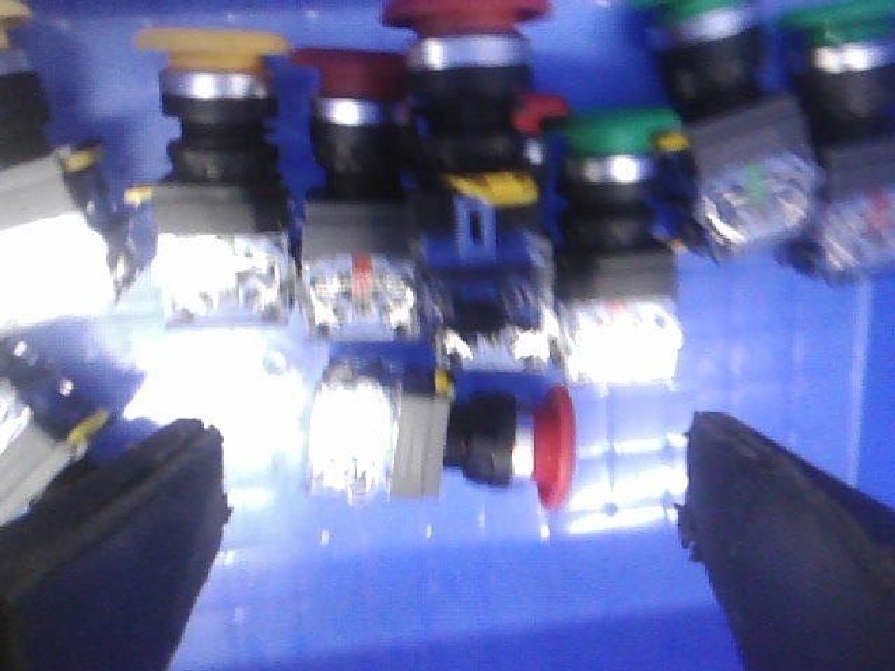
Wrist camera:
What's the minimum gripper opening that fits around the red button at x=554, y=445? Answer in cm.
Around 1.2 centimetres.
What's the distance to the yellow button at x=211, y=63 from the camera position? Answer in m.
Around 0.160 metres.
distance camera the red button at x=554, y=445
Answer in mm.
Around 199 millimetres.
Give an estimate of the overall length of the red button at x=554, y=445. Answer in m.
Around 0.036 metres.
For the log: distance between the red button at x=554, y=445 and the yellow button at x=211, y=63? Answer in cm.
Around 13.4 centimetres.
